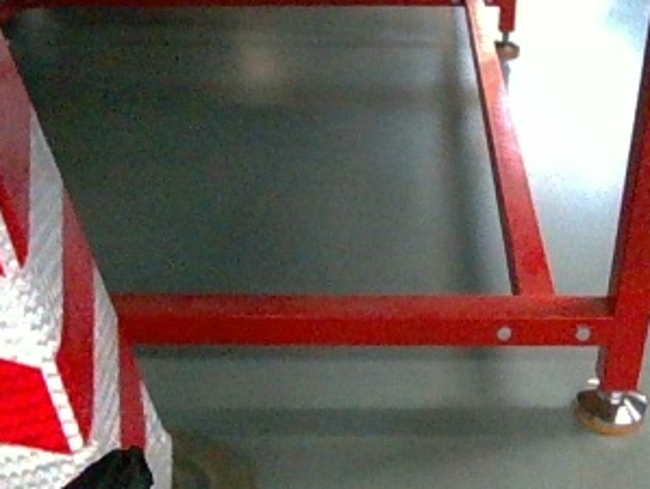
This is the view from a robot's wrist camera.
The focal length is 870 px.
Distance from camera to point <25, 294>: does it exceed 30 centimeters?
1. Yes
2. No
1.
